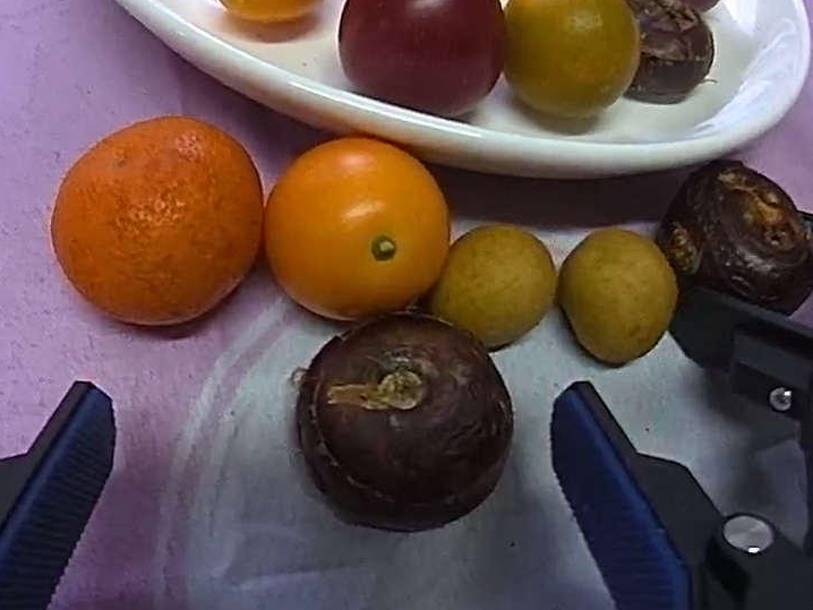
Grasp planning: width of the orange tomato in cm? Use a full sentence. The true width of the orange tomato is 3.6 cm.
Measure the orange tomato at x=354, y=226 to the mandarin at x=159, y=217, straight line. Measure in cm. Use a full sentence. Taking depth into account, the orange tomato and the mandarin are 3.6 cm apart.
